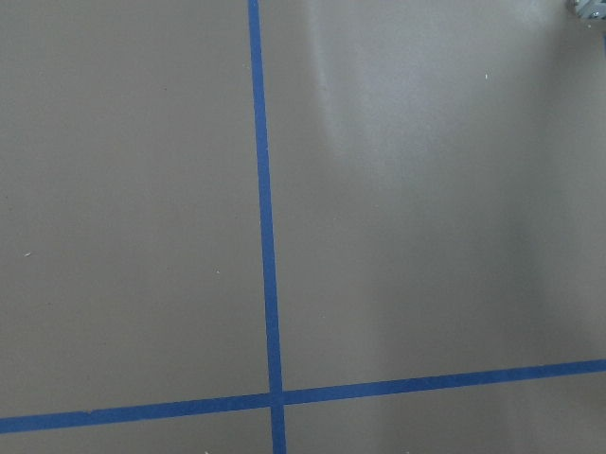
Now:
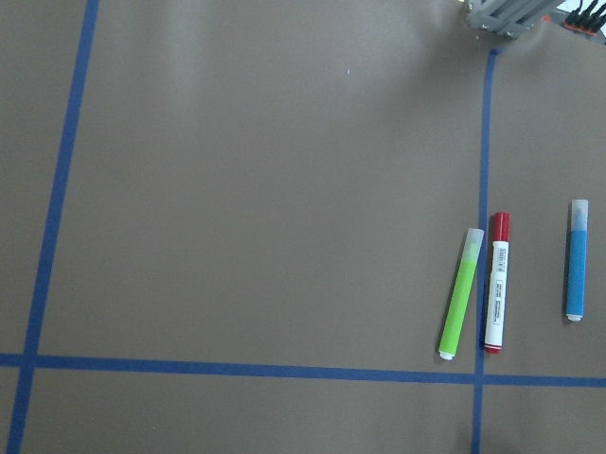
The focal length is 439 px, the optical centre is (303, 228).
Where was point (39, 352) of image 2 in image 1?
[283, 388]
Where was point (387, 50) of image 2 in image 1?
[515, 51]
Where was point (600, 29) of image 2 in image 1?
out of view
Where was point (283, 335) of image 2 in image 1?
[503, 335]
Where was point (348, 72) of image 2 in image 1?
[488, 77]
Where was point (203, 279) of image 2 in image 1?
[414, 291]
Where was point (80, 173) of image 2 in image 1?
[282, 209]
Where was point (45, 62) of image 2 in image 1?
[231, 117]
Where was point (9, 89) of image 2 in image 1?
[206, 145]
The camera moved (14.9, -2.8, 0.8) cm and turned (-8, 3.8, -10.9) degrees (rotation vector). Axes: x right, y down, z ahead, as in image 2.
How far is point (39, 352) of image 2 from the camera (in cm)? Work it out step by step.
Same point in image 1: (283, 388)
Lens distortion: small
With the camera's turn undone = (283, 388) rotated by (8, -3.8, 10.9) degrees = (232, 314)
Shift in x = 232 - 39 = 193 px
Pixels from centre = 232 - 303 = -71 px
Depth = (focal length * move right - pixels from centre * move ahead) / shift = (439 * 14.9 - (-71) * 0.8) / 193 = (6541.1 - (-56.8)) / 193 = 6597.9 / 193 = 34.2 cm
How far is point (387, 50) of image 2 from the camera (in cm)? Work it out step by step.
Same point in image 1: (515, 51)
Lens distortion: small
With the camera's turn undone = (515, 51) rotated by (8, -3.8, 10.9) degrees = (528, 26)
Shift in x = 528 - 387 = 141 px
Pixels from centre = 528 - 303 = 225 px
Depth = (focal length * move right - pixels from centre * move ahead) / shift = (439 * 14.9 - 225 * 0.8) / 141 = (6541.1 - 180) / 141 = 6361.1 / 141 = 45.1 cm
